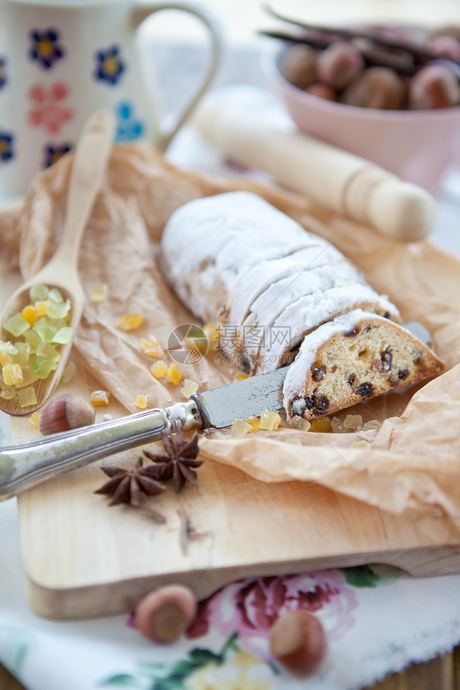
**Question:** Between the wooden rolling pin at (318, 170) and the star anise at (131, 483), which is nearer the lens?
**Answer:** star anise

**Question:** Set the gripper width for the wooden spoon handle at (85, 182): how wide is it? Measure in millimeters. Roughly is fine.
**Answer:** 18

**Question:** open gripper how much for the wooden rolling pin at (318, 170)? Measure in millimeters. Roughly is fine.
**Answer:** 33

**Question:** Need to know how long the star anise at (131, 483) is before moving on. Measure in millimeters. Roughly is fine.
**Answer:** 29

